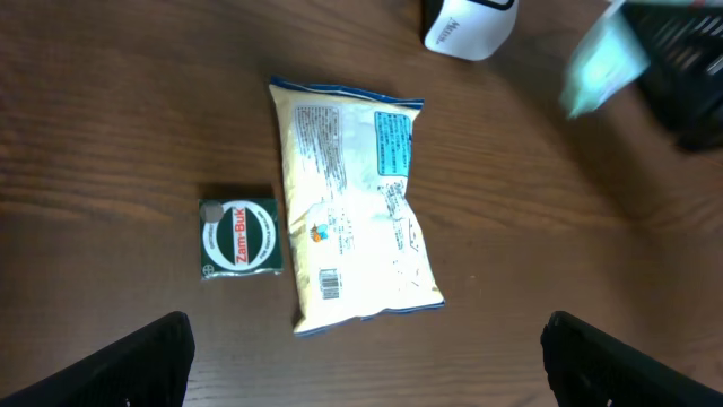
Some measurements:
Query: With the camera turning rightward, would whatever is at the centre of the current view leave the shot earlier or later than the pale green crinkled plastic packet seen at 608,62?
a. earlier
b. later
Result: a. earlier
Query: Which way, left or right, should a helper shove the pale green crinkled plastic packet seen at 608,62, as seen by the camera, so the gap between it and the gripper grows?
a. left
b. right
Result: b. right
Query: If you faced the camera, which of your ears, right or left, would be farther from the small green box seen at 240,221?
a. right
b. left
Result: b. left
